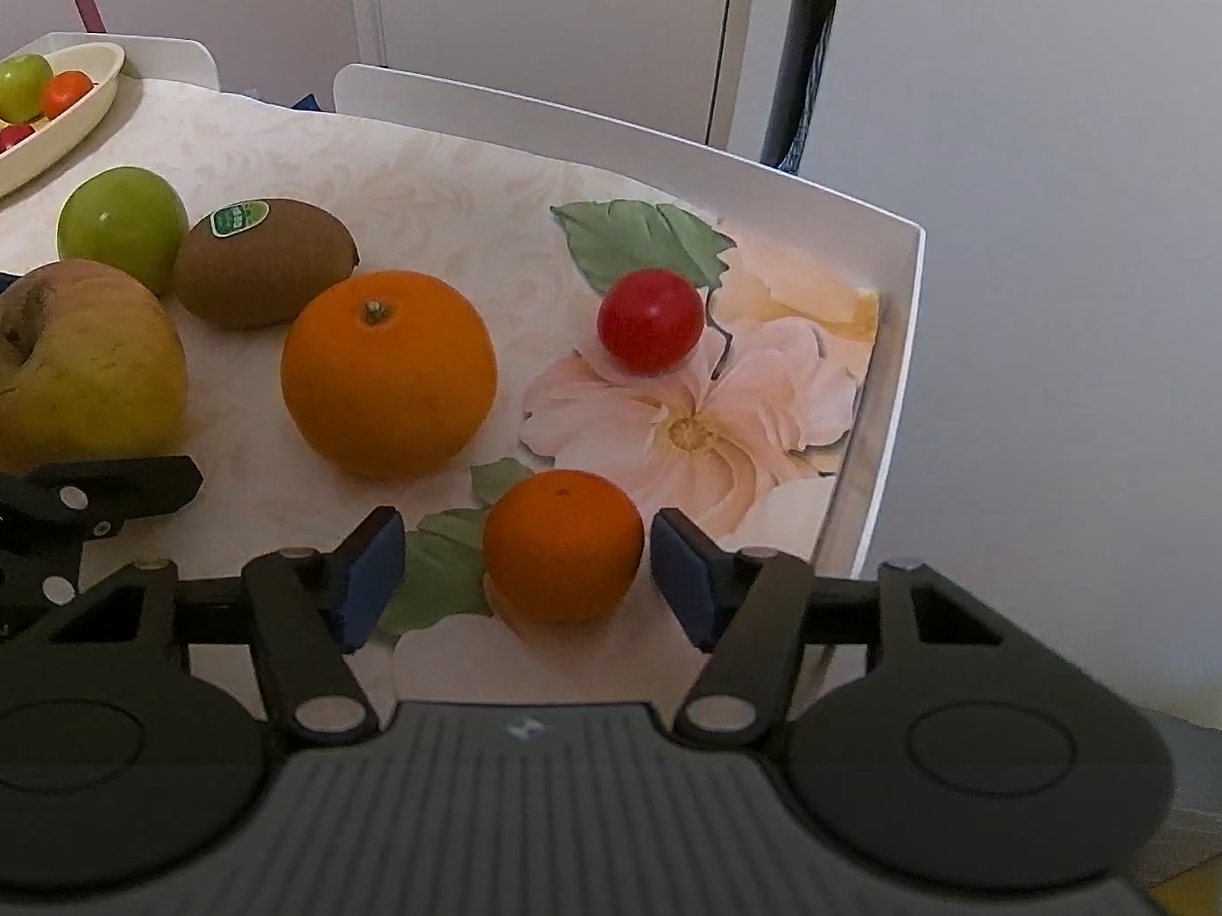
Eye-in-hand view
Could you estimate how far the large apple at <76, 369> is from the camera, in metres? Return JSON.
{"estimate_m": 0.138}
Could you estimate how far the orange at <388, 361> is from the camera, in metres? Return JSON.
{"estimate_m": 0.159}
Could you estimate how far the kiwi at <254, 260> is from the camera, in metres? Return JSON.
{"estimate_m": 0.202}
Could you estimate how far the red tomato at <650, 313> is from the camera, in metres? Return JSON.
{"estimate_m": 0.196}
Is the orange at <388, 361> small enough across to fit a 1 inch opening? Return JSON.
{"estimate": false}
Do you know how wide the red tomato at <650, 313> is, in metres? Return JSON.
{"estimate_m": 0.033}
